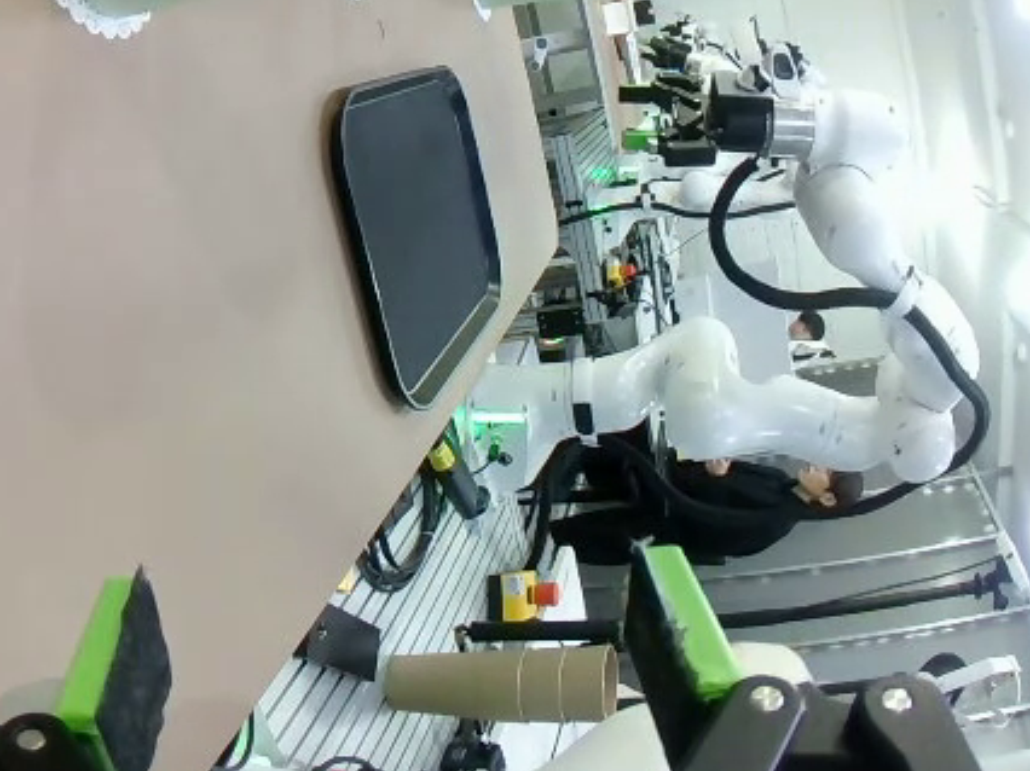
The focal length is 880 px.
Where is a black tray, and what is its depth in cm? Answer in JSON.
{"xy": [404, 151], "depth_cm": 75.8}
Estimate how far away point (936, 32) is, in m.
4.23
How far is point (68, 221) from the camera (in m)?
0.37
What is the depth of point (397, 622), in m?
0.97
